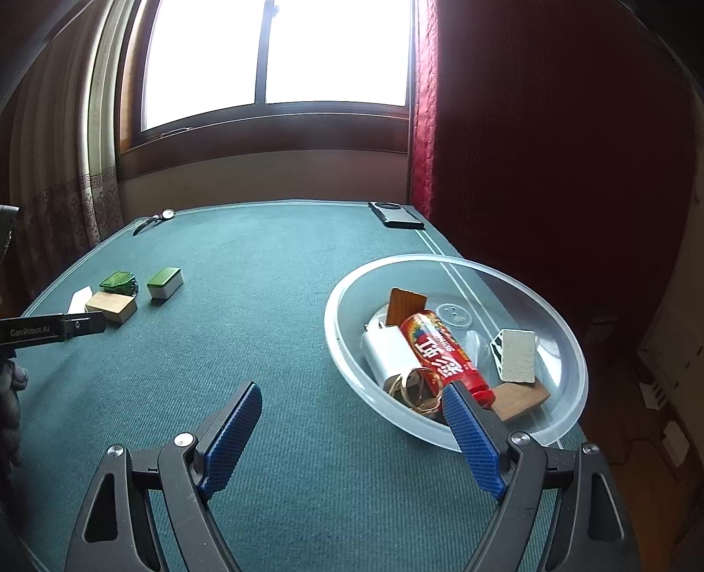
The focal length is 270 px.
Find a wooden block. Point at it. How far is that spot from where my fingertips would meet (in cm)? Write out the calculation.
Where the fingertips would meet: at (356, 385), depth ~ 12.9 cm
Wooden block: at (404, 302), depth ~ 21.8 cm
Ahead = object depth - fingertip depth = 21.8 - 12.9 = 8.9 cm
Right of the fingertips ~ 4.0 cm
Down from the fingertips ~ -4.3 cm
Distance = sqrt(ahead**2 + right**2 + down**2) = sqrt(8.9**2 + 4.0**2 + (-4.3)**2) = 10.7 cm
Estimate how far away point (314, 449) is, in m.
0.147
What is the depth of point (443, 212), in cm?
54.0
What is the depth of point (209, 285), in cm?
28.2
